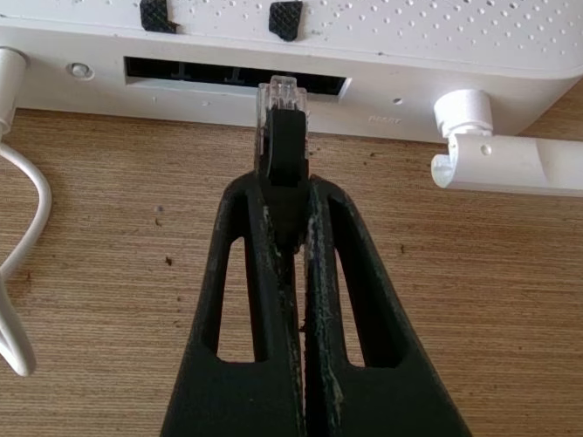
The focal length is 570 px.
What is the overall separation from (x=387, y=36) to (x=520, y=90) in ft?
0.125

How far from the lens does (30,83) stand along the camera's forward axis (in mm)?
139

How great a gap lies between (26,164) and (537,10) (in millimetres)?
136

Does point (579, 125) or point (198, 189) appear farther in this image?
point (579, 125)

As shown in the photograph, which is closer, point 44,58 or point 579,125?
point 44,58

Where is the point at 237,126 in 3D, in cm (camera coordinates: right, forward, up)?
(-1.6, 16.1, 2.6)

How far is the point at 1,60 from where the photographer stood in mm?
126

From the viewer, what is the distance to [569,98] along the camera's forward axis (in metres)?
0.190

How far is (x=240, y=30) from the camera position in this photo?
0.430ft

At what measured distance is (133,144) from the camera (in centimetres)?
15.3

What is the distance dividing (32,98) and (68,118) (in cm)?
1.1

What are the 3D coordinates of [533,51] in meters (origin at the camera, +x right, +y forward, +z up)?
(0.059, 0.147, 0.041)

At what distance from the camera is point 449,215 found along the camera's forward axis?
16.4 cm

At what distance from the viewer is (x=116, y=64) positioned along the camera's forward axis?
13.4cm

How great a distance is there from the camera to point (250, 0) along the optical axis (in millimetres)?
134

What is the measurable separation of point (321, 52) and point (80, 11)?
5.6 centimetres

